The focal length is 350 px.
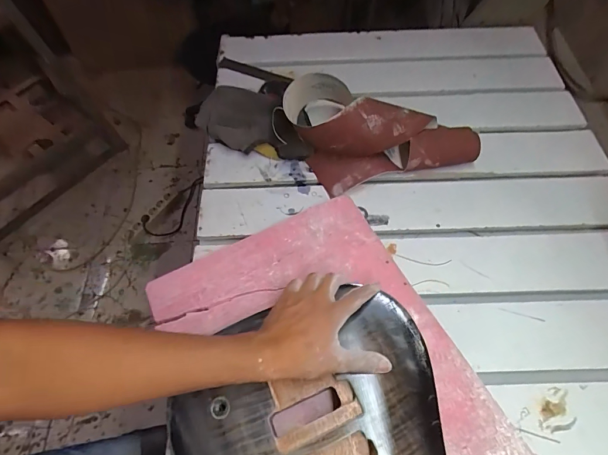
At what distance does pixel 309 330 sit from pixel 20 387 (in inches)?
10.07

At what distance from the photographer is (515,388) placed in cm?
44.0

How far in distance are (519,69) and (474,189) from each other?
0.33 m

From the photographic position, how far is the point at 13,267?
1.43 meters

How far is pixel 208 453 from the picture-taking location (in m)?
0.37

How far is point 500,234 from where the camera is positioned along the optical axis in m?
0.54

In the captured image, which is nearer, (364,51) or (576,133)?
(576,133)

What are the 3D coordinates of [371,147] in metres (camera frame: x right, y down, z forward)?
(0.108, -0.127, 0.562)

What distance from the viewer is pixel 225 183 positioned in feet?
1.99

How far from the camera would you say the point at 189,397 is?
397mm

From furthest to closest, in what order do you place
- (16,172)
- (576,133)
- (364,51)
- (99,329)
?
(16,172) > (364,51) > (576,133) > (99,329)

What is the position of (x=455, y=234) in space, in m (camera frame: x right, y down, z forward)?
(0.234, 0.011, 0.546)

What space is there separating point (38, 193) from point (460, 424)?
1.89 m

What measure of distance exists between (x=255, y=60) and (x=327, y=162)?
0.31 meters

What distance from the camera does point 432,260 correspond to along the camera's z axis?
20.56 inches

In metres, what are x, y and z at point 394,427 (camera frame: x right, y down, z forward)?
(0.096, 0.212, 0.375)

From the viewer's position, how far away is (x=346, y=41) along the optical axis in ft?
2.50

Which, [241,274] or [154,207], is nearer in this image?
[241,274]

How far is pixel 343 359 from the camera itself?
385 millimetres

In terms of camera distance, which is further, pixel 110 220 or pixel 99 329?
pixel 110 220

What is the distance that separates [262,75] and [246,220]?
1.127ft

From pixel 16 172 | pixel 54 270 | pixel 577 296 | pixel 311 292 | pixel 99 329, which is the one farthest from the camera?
pixel 16 172

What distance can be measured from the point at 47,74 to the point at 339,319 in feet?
6.82
